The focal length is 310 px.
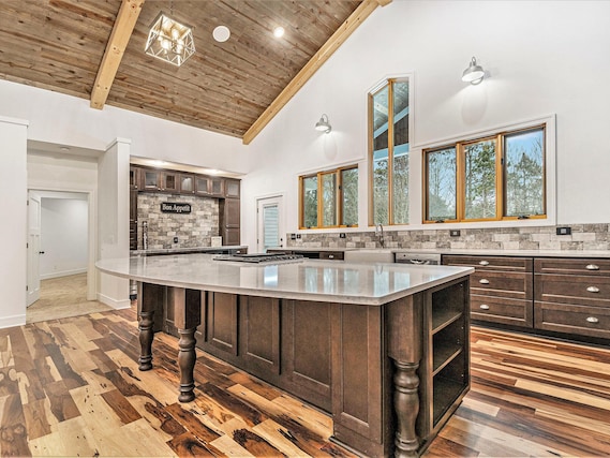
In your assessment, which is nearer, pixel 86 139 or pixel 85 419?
pixel 85 419

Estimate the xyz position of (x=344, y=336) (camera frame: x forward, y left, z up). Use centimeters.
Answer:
(139, -18, -49)

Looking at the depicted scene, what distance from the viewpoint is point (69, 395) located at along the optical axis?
6.43 feet

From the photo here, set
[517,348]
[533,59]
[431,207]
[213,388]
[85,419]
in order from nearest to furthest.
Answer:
[85,419] < [213,388] < [517,348] < [533,59] < [431,207]

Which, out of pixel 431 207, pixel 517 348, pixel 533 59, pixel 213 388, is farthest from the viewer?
pixel 431 207

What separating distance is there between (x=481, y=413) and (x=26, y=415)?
259 cm

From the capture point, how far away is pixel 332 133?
17.6 ft

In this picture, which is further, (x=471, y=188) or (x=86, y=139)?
(x=86, y=139)

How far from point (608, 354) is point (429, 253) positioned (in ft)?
5.46

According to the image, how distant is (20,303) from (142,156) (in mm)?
2767

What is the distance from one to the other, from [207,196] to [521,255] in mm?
5625

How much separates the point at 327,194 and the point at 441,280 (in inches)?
168

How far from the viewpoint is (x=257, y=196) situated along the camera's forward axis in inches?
266

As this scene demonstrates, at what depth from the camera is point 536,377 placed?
7.15 ft

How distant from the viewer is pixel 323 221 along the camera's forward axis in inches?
221

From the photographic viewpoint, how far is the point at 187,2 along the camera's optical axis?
396cm

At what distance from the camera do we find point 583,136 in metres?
3.09

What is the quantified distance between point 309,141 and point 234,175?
2077 millimetres

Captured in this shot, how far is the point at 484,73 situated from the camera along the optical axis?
11.7 feet

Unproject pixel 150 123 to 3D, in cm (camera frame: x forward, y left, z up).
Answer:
(544, 277, 188)

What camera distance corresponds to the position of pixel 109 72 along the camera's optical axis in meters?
4.23

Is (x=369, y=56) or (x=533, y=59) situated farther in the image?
(x=369, y=56)

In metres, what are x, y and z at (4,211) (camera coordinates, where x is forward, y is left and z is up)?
(3.59, 3.58, 0.20)
